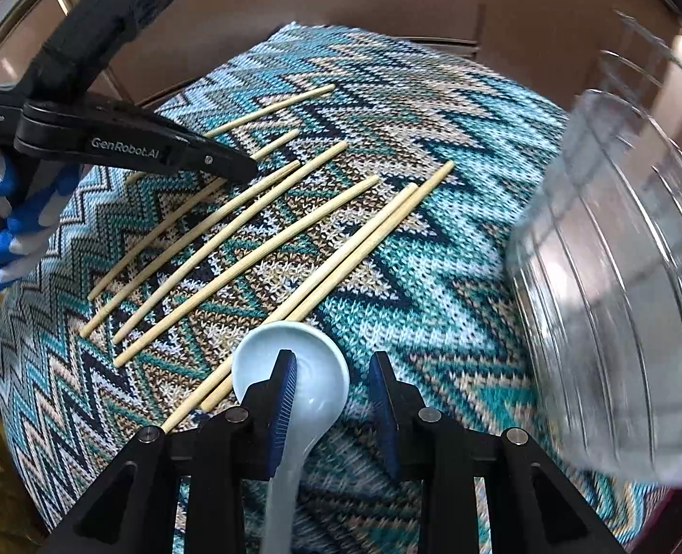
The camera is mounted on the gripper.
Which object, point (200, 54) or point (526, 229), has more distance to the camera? point (200, 54)
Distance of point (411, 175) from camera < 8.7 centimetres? no
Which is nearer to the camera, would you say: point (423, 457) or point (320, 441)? point (423, 457)
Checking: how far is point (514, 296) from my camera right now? about 12.9 centimetres
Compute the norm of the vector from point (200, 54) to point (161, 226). about 31.7 centimetres
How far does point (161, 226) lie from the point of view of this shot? about 16.8 centimetres
